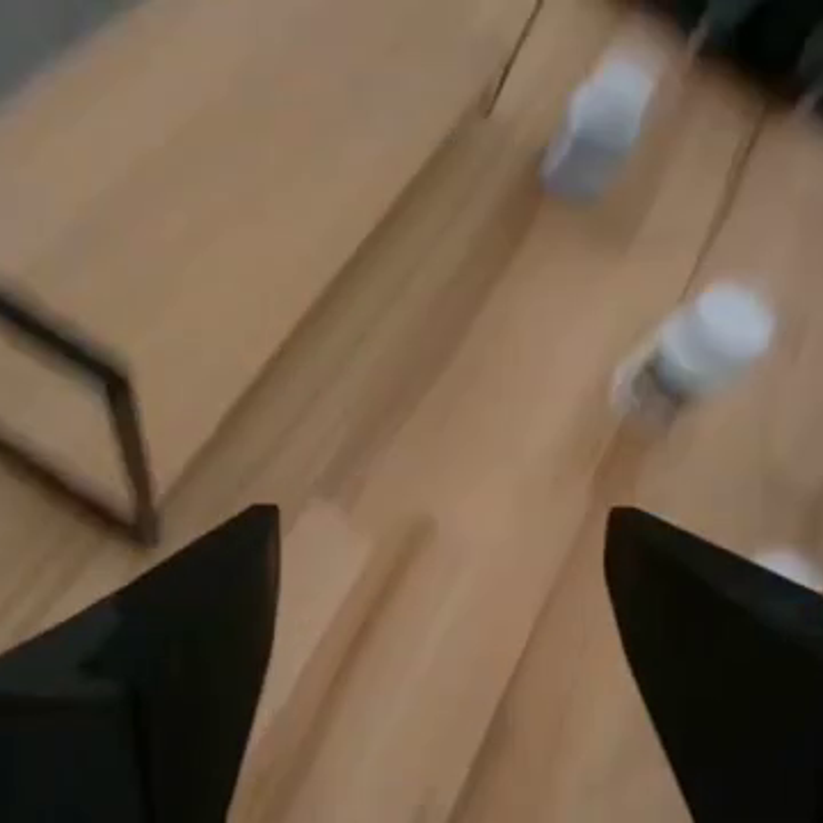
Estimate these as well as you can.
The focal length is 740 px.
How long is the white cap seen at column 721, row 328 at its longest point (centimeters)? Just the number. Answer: 6.3
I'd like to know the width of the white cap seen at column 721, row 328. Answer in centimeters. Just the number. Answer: 4.4
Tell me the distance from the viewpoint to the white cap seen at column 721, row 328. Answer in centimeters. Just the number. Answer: 37.8
